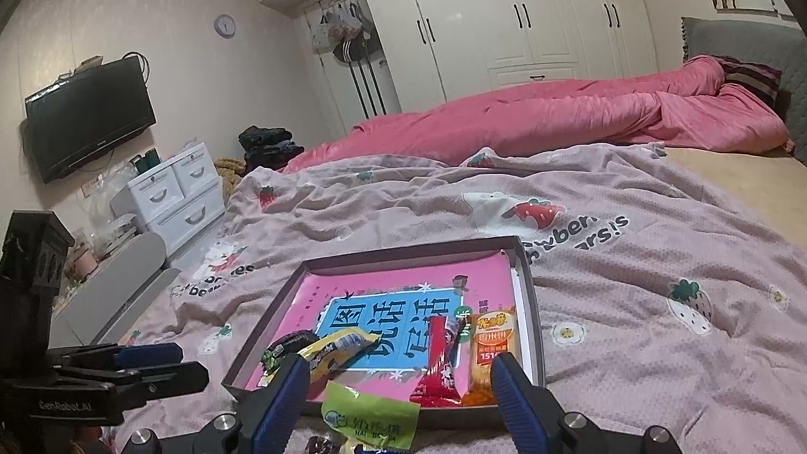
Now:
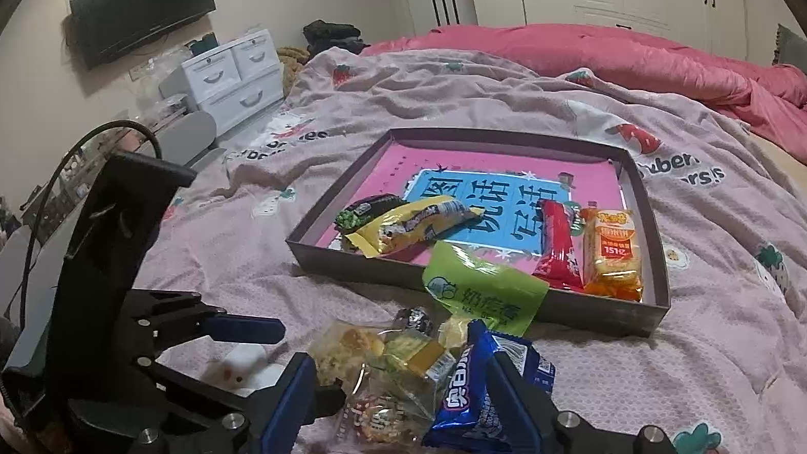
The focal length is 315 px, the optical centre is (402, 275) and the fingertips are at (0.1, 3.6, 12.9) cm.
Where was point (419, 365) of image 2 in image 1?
out of view
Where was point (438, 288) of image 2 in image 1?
[333, 419]
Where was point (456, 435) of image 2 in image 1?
out of view
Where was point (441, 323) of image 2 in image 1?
[341, 445]
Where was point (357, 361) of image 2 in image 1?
out of view
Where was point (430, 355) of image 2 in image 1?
out of view
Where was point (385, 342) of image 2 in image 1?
out of view
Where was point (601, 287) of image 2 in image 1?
[477, 395]
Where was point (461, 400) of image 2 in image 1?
out of view
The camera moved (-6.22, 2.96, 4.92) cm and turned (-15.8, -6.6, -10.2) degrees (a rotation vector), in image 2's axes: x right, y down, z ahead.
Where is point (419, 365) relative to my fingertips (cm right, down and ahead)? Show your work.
In image 1: out of view, so can't triangulate
Depth ≈ 14.1 cm
Right of the camera ≈ 0.8 cm
Down from the camera ≈ 4.2 cm
Offset = (right, down, depth) − fingertips = (0.8, 4.2, 14.1) − (0.1, 3.6, 12.9) = (0.7, 0.6, 1.2) cm
Between the fingers? maybe
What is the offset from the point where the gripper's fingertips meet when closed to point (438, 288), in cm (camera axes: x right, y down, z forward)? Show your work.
In image 1: (333, 419)
Lens distortion: too large to triangulate
Depth ≈ 19.7 cm
Right of the camera = (x − centre x) × depth / focal length = (438 − 402) × 19.7 / 315 = 2.3 cm
Down from the camera = (y − centre y) × depth / focal length = (288 − 275) × 19.7 / 315 = 0.8 cm
Offset = (right, down, depth) − fingertips = (2.3, 0.8, 19.7) − (0.1, 3.6, 12.9) = (2.2, -2.8, 6.8) cm
Between the fingers? no
